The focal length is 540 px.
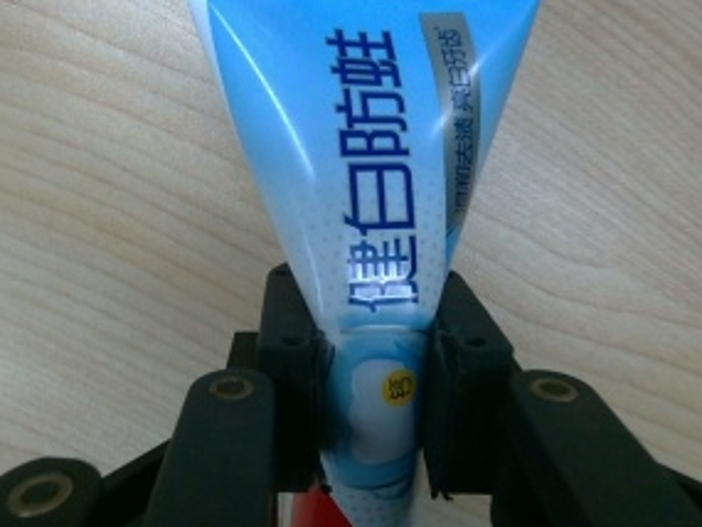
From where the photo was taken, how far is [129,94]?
133 mm

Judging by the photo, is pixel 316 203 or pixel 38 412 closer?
pixel 316 203

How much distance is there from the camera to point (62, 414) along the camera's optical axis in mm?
140

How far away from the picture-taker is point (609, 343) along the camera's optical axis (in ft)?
0.48

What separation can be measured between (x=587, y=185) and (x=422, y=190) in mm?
82

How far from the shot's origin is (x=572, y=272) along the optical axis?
0.470ft

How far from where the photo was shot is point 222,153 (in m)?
0.14

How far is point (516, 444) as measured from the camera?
0.07 meters

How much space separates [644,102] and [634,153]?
0.01 metres

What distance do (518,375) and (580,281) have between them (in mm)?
77

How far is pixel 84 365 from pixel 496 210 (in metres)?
0.12

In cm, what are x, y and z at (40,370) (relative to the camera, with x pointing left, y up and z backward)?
(8.4, -2.9, -13.9)

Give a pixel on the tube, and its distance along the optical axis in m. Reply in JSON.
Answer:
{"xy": [370, 158], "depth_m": 0.075}

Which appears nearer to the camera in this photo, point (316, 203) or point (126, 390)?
point (316, 203)

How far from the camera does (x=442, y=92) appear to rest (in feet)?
0.25

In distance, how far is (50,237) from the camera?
0.14m

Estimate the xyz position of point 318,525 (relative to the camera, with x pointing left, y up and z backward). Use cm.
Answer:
(0.6, -4.5, -9.1)
